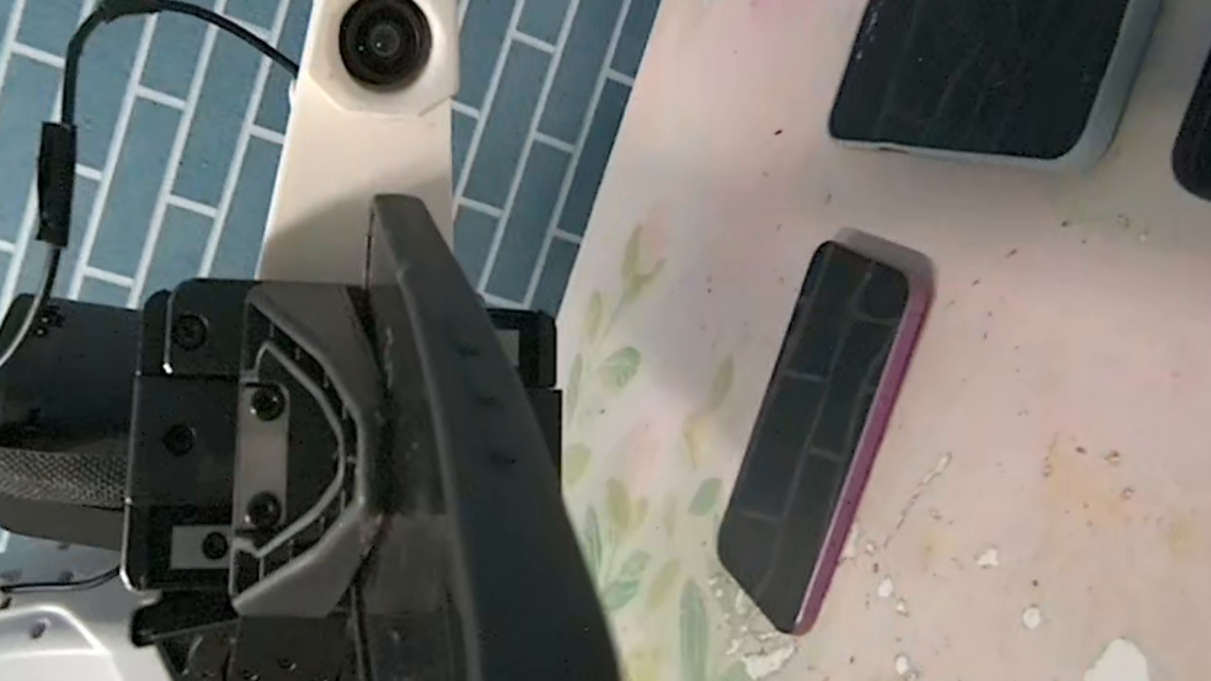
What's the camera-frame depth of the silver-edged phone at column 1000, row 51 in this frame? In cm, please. Approximately 36.8 centimetres.
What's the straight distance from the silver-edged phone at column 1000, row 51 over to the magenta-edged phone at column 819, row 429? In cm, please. Approximately 15.6 centimetres.
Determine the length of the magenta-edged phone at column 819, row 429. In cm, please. Approximately 15.3 centimetres.
